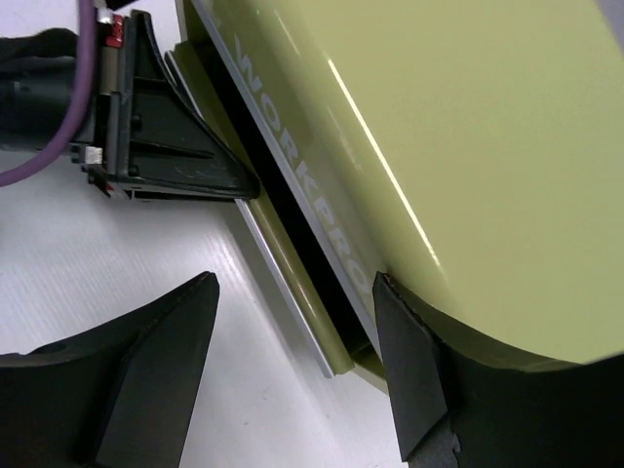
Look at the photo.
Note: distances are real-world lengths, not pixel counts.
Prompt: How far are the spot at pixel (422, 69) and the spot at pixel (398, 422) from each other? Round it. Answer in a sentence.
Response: Between the spot at pixel (422, 69) and the spot at pixel (398, 422), the distance is 5 inches.

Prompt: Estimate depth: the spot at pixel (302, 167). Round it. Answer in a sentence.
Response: Along the camera's viewing axis, the spot at pixel (302, 167) is 7 inches out.

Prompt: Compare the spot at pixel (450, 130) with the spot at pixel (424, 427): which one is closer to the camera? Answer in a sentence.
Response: Between the spot at pixel (450, 130) and the spot at pixel (424, 427), the one more in the foreground is the spot at pixel (424, 427).

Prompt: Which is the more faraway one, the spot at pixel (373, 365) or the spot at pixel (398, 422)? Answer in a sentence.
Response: Of the spot at pixel (373, 365) and the spot at pixel (398, 422), the camera is farther from the spot at pixel (373, 365).

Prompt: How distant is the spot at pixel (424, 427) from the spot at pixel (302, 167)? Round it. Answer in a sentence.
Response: The straight-line distance between the spot at pixel (302, 167) and the spot at pixel (424, 427) is 5 inches.

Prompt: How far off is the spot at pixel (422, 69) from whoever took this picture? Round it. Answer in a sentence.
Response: From the viewpoint of this photo, the spot at pixel (422, 69) is 6 inches away.

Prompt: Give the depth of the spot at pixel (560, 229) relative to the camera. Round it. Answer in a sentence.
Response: The z-distance from the camera to the spot at pixel (560, 229) is 6 inches.

